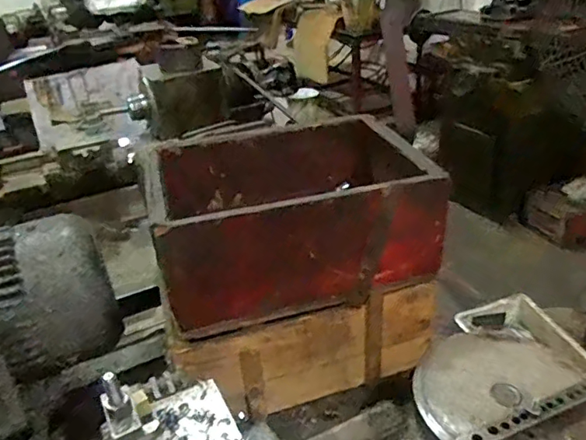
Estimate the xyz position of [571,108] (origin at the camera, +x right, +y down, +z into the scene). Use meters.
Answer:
(1.289, -0.516, 2.433)

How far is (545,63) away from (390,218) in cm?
191.8

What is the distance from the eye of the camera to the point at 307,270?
63.2 centimetres

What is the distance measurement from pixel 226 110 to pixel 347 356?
0.87m

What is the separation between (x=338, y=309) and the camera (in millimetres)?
677

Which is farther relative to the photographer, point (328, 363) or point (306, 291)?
point (328, 363)

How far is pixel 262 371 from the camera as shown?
2.239 feet

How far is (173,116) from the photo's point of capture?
143.5 cm

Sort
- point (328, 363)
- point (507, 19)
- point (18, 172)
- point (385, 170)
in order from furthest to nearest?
point (507, 19) > point (18, 172) > point (385, 170) > point (328, 363)

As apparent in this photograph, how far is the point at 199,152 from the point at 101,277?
22.6 cm

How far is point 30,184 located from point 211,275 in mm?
826

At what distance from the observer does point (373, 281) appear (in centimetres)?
67.3

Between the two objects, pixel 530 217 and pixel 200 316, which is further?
pixel 530 217

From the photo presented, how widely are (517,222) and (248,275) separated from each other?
216.7 centimetres

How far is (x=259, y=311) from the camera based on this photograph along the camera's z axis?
2.091ft

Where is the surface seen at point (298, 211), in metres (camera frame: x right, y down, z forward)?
(0.006, -0.010, 0.587)

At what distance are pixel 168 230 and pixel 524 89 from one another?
88.36 inches

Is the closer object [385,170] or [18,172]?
[385,170]

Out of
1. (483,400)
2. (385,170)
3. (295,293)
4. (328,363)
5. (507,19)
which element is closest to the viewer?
(483,400)

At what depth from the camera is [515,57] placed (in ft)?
7.10

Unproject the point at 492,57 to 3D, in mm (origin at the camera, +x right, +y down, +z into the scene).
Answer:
(843, -688, 2224)

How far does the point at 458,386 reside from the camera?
0.58 meters

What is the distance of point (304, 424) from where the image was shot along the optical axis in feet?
2.38
